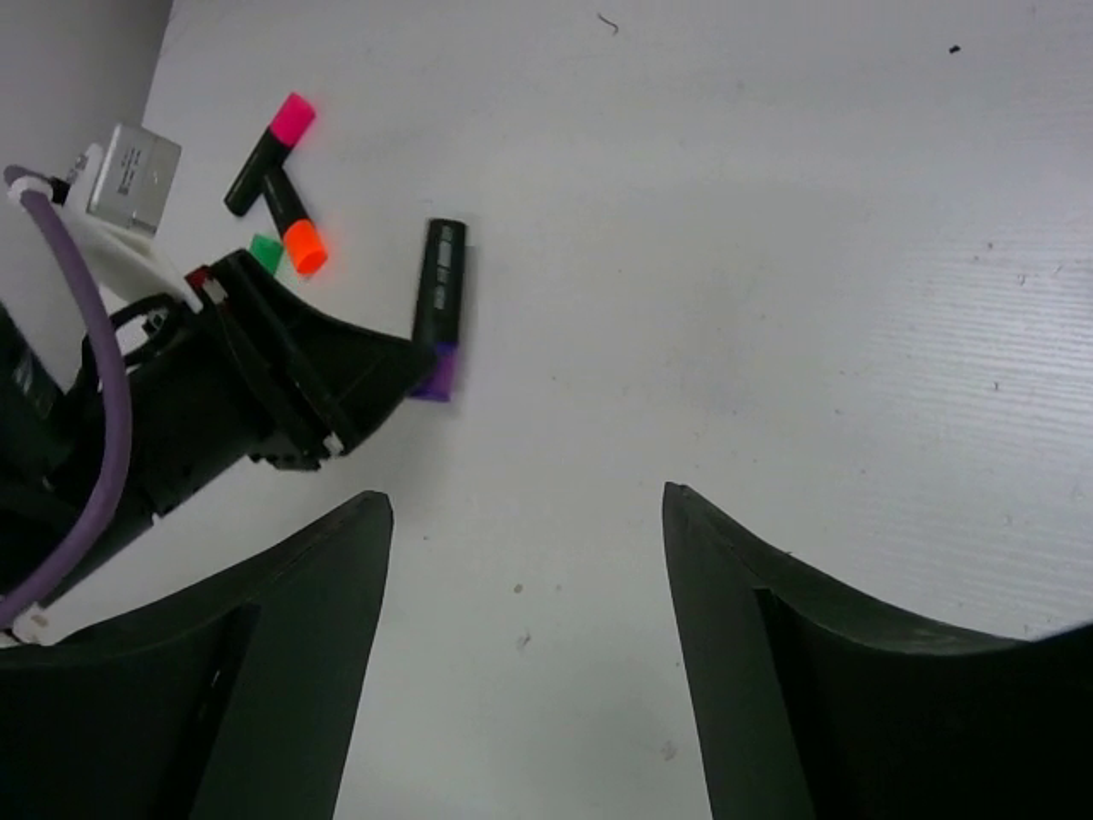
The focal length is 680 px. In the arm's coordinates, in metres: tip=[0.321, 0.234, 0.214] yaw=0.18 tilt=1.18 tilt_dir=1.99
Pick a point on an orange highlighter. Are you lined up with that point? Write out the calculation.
Orange highlighter: at (298, 231)
Spot straight below the gripper: (747, 542)
Error right in the picture: about -0.285 m
Error up in the picture: about 0.224 m
Picture right, in the arm's axes = (cos(yaw), sin(yaw)) = (cos(0.18), sin(0.18)) = (0.984, 0.179)
Picture up, in the arm's axes = (-sin(yaw), cos(yaw)) = (-0.179, 0.984)
Move = error right * picture right + error up * picture up = -0.285 * (0.984, 0.179) + 0.224 * (-0.179, 0.984) = (-0.321, 0.169) m
New position = tip + move = (0.321, 0.234) + (-0.321, 0.169) = (0.000, 0.403) m
Distance to move = sqrt((-0.321)^2 + 0.169^2) = 0.363 m
Lined up (within 0.02 m)? 0.363 >= 0.02, so no
